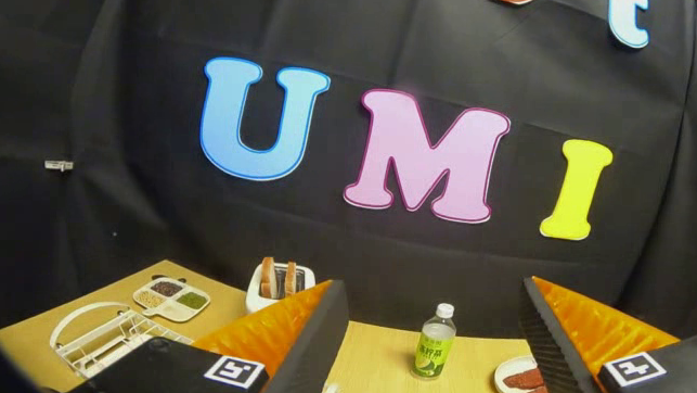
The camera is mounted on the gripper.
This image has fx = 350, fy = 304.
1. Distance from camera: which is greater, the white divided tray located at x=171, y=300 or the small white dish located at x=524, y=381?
the white divided tray
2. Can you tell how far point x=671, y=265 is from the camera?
708 millimeters
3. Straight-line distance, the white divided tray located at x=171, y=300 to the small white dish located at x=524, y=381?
773 millimeters
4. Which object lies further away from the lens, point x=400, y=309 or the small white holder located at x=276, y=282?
point x=400, y=309
